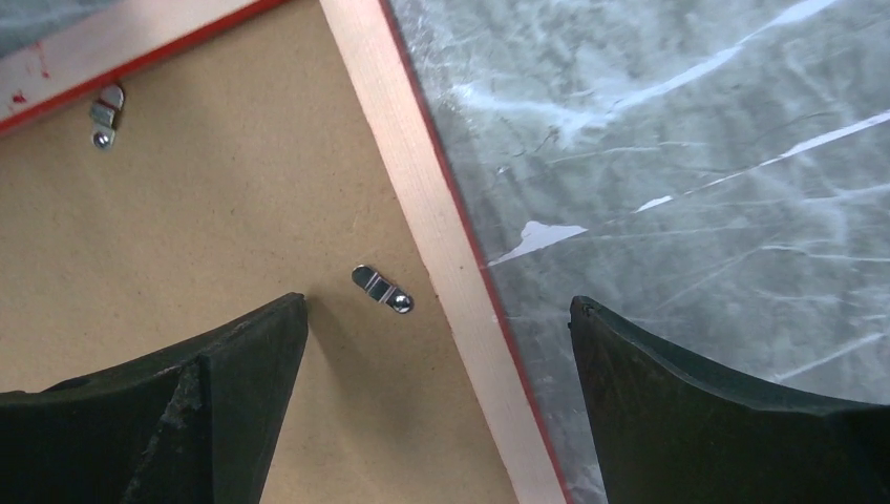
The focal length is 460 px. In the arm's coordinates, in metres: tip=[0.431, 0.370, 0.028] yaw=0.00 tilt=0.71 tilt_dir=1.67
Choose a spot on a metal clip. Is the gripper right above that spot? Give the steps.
Metal clip: pixel (384, 293)
Going straight down, the gripper lands at: (437, 304)
Offset right in the image ≈ -0.017 m
Offset up in the image ≈ 0.004 m
Image right, in the arm's axes = (cos(yaw), sin(yaw)) = (cos(0.00), sin(0.00)) = (1.000, 0.000)
Image up, in the arm's axes = (-sin(yaw), cos(yaw)) = (0.000, 1.000)
Move = offset right * image right + offset up * image up = -0.017 * (1.000, 0.000) + 0.004 * (0.000, 1.000) = (-0.017, 0.004) m
Target = tip + move = (0.431, 0.370) + (-0.017, 0.004) = (0.414, 0.374) m
Distance to move = sqrt((-0.017)^2 + 0.004^2) = 0.017 m
Lined up (within 0.02 m)? 0.017 < 0.02, so yes
